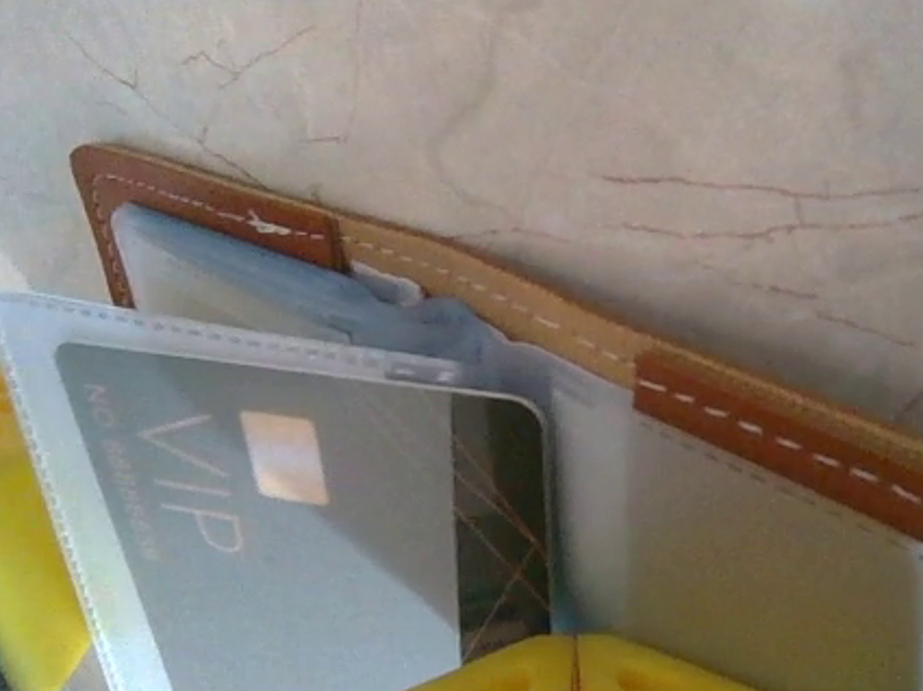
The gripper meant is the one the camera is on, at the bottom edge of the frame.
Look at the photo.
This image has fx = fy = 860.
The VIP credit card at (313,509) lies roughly 3.4 centimeters from the fingertips.
